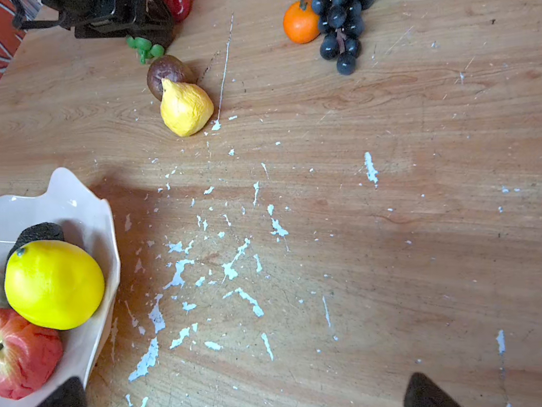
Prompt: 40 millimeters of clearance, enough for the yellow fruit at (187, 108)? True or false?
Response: false

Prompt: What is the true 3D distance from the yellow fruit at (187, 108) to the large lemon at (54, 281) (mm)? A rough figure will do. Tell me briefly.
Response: ~193 millimeters

